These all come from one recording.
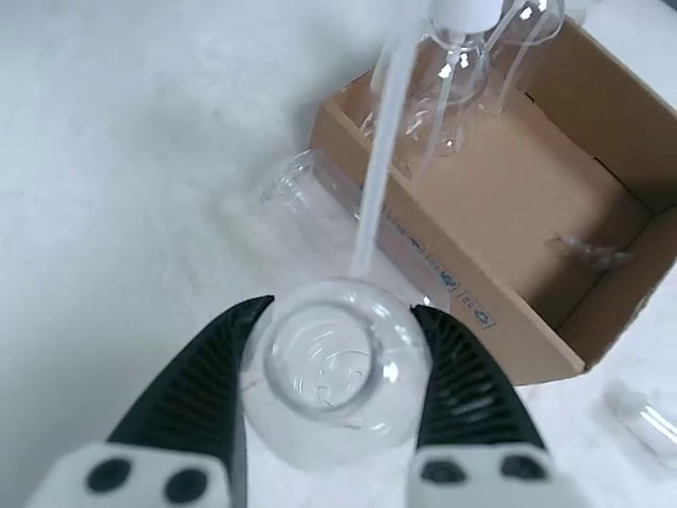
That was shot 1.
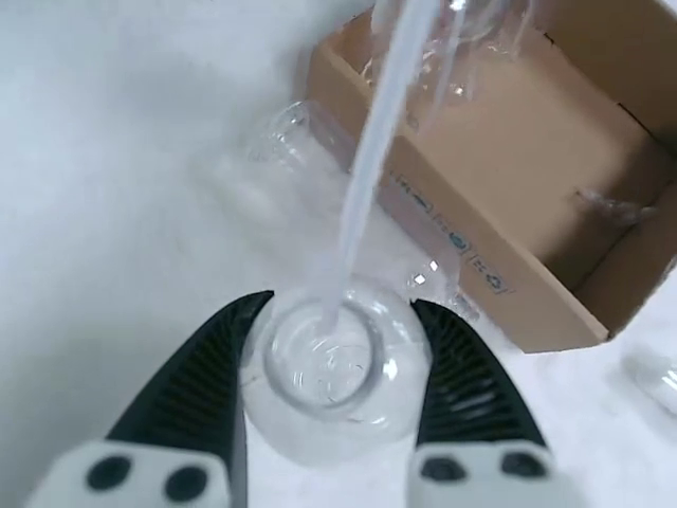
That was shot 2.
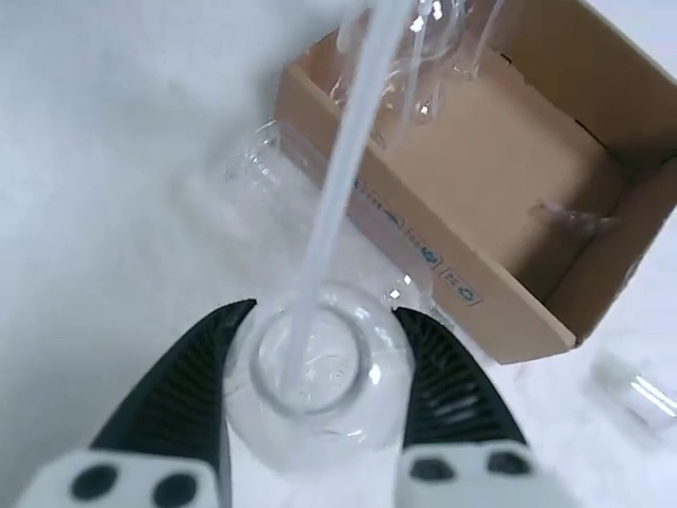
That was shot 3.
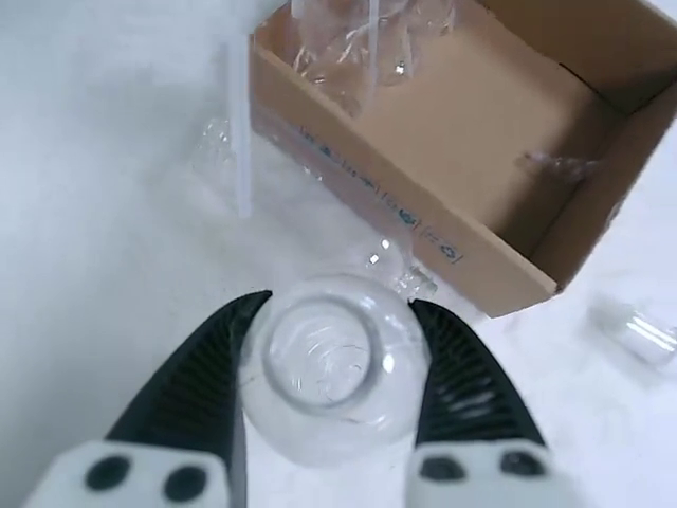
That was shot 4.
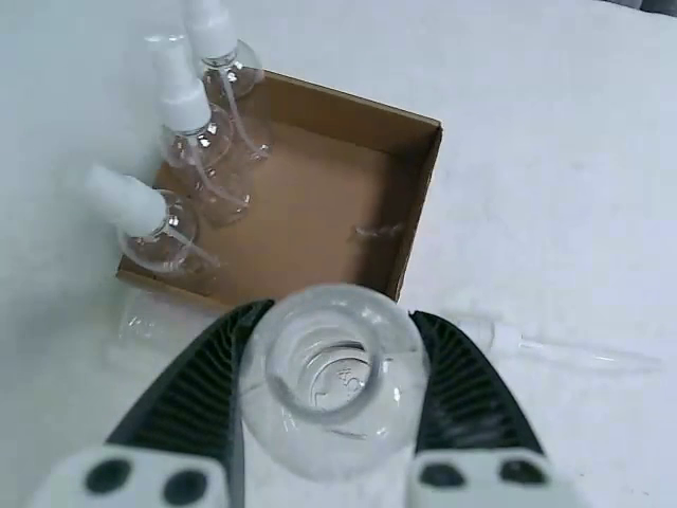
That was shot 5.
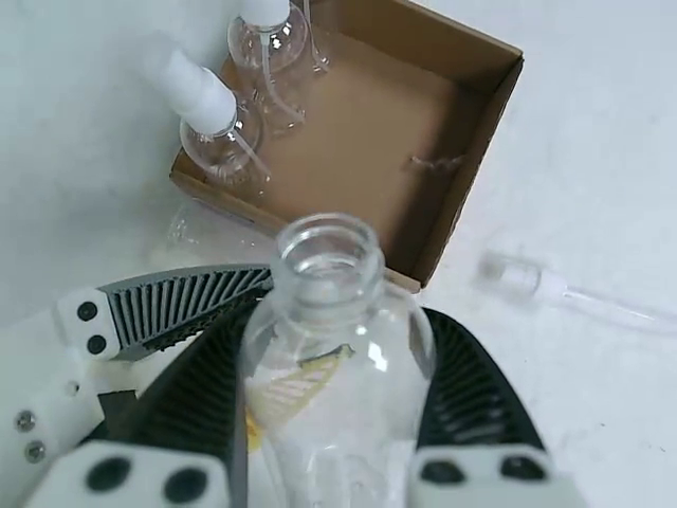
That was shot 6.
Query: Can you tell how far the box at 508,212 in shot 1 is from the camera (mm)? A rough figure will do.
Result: 267 mm
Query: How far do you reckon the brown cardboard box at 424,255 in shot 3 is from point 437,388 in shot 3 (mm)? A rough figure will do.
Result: 123 mm
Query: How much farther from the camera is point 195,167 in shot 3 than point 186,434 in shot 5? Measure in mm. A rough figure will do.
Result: 142 mm
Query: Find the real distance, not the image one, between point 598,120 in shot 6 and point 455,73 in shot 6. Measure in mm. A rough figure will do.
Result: 103 mm
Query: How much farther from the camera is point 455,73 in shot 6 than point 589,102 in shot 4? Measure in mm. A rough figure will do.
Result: 43 mm
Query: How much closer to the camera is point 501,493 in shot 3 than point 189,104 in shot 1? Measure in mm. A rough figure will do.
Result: 181 mm
